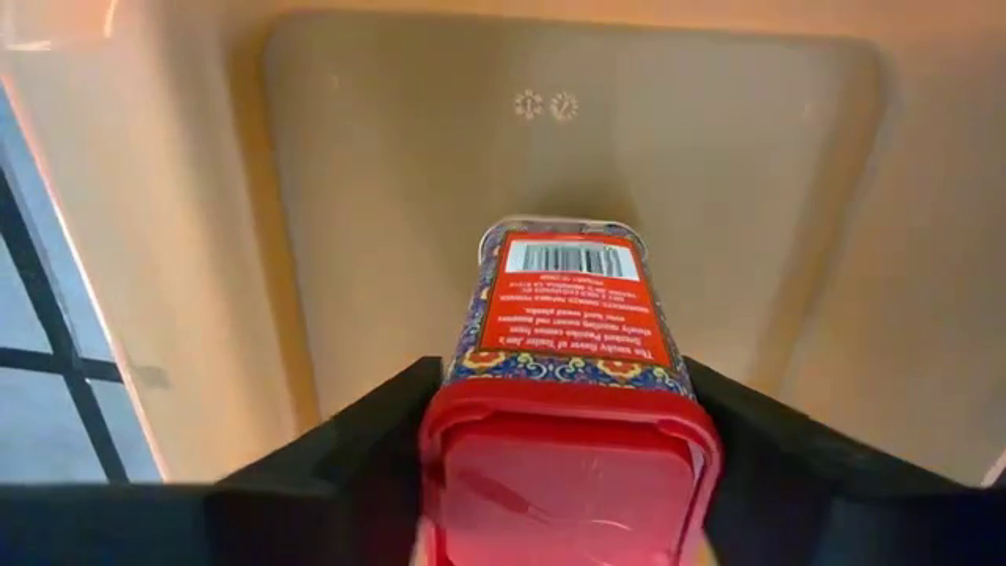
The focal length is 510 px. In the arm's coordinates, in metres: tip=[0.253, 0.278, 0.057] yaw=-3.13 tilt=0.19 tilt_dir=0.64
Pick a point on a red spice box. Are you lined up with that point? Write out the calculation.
Red spice box: at (571, 442)
Where the gripper would land: (554, 376)
Gap right in the image ≈ 0.005 m
Gap up in the image ≈ 0.012 m, ignoring height (the point only appears below the landing spot because of the viewpoint)
Image right, in the arm's axes = (cos(yaw), sin(yaw)) = (cos(-3.13), sin(-3.13)) = (-1.000, -0.012)
Image up, in the arm's axes = (-sin(yaw), cos(yaw)) = (0.012, -1.000)
Move = gap right · image right + gap up · image up = 0.005 · (-1.000, -0.012) + 0.012 · (0.012, -1.000) = (-0.005, -0.012) m
Target = tip + move = (0.253, 0.278) + (-0.005, -0.012) = (0.248, 0.266) m
Distance to move = √((-0.005)² + (-0.012)²) = 0.013 m
Lined up (within 0.02 m)? 0.013 < 0.02, so yes
